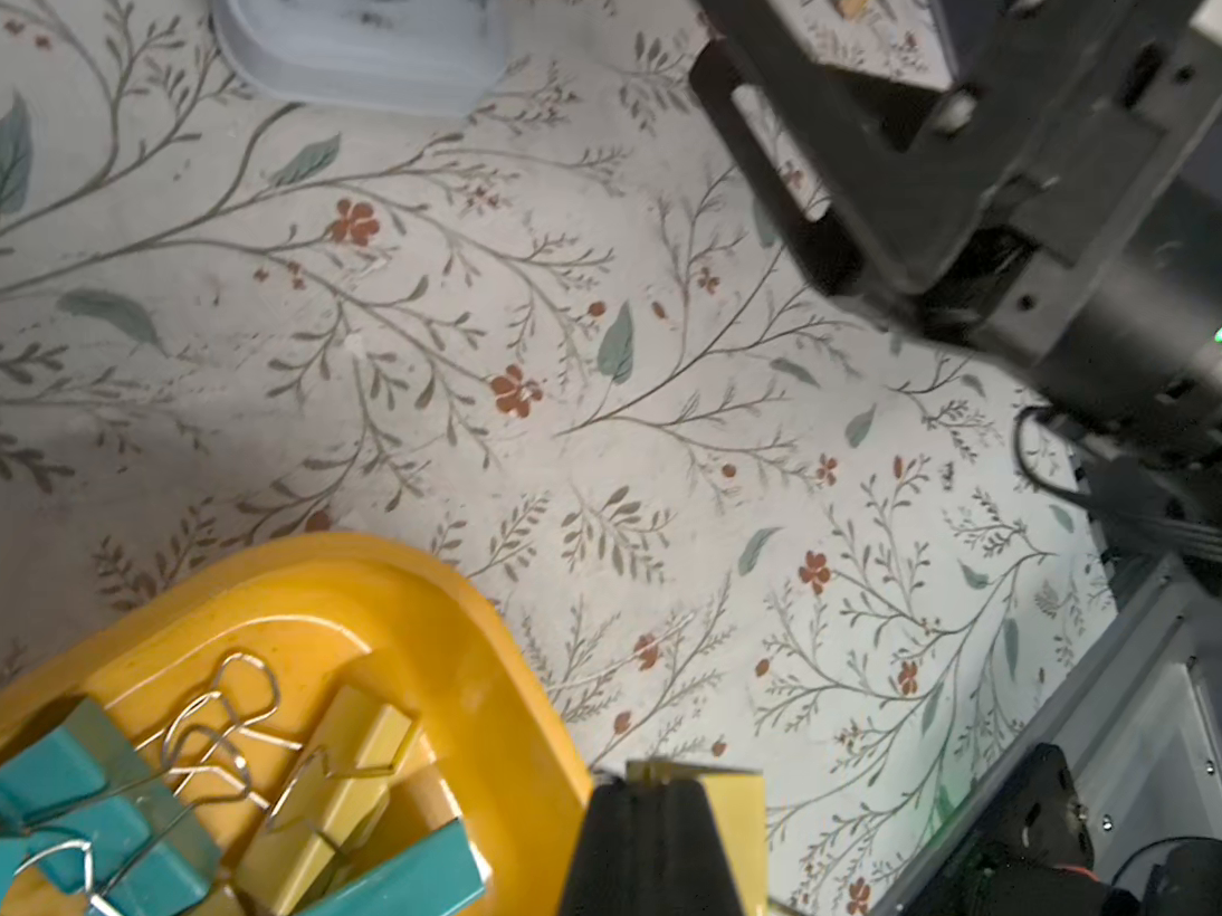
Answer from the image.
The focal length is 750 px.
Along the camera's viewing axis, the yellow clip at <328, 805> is 0.20 meters out.
